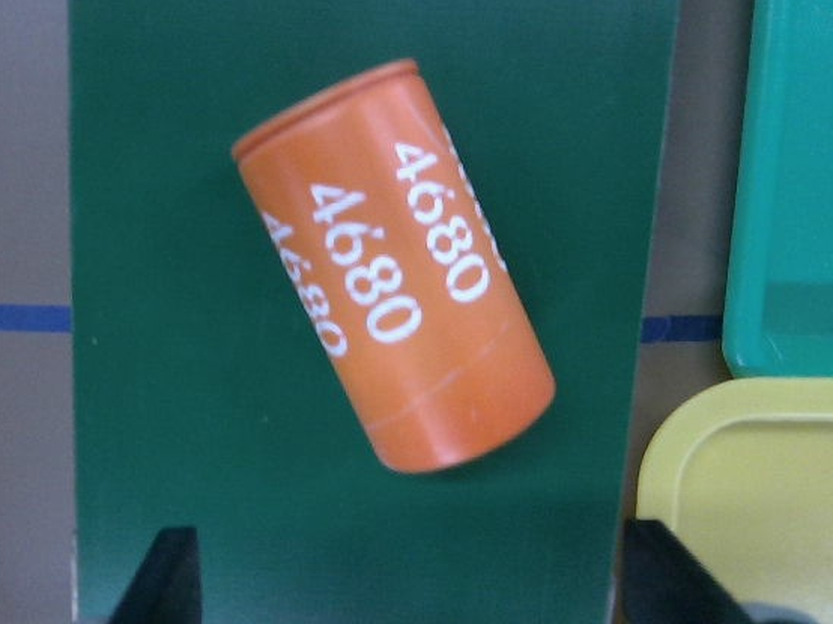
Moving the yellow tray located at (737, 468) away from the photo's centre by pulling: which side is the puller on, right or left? right
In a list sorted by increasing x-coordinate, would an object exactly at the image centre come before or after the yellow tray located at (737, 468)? before
